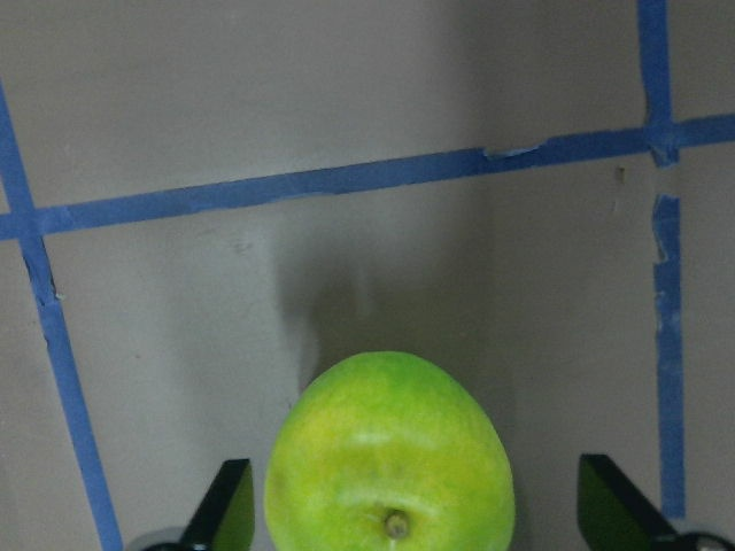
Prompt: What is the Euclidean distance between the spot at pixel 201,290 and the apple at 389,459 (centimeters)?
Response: 8.6

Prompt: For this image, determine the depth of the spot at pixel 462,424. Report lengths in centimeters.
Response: 15.0

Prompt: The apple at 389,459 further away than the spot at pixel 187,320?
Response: No.

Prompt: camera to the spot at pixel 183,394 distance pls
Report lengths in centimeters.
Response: 19.0

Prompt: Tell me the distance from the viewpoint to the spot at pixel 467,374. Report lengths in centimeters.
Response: 18.7

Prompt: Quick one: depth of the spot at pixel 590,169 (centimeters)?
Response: 17.1

